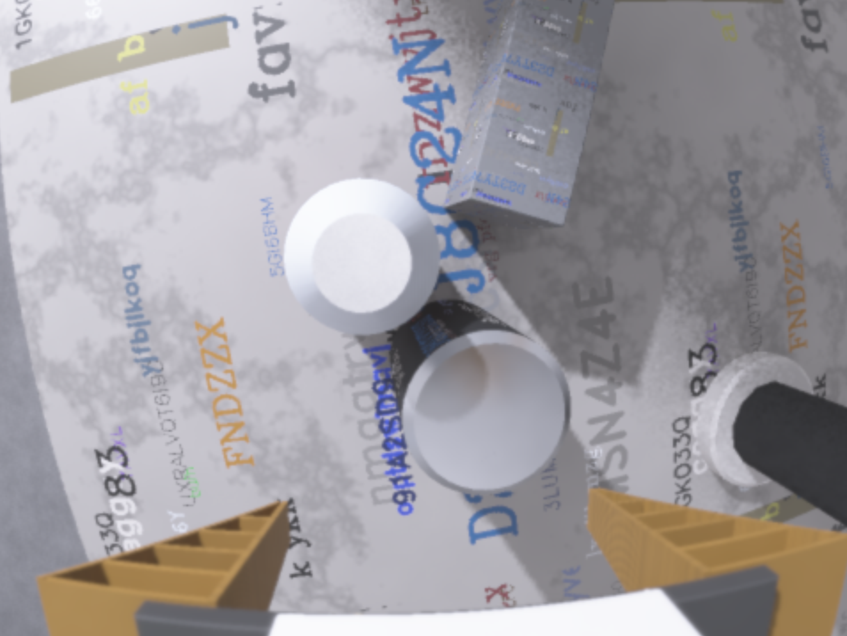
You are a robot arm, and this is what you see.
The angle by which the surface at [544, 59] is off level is 0°.
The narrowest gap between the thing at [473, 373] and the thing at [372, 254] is 1.4cm.
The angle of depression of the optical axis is 81°.
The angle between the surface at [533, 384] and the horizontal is 0°.
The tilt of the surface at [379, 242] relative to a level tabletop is 0°.
